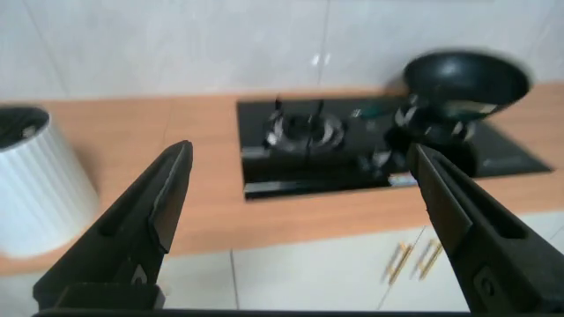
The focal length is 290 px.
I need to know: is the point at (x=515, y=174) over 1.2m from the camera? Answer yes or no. no
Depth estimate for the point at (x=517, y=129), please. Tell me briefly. 0.877m from the camera.
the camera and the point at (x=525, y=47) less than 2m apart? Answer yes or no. yes
